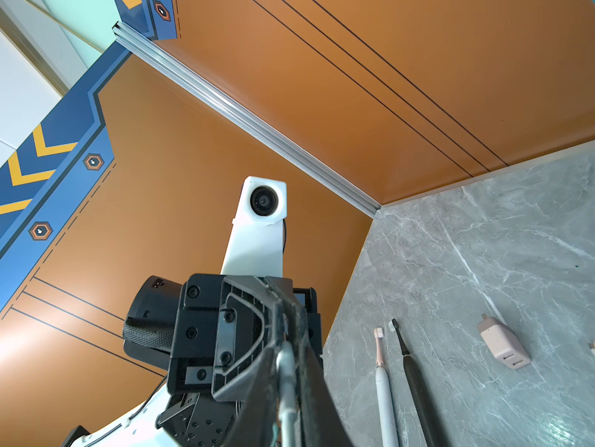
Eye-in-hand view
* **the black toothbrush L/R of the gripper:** right
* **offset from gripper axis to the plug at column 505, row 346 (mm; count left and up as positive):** (-269, -185)
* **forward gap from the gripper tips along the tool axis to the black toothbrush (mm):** 128
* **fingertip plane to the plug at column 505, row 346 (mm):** 151
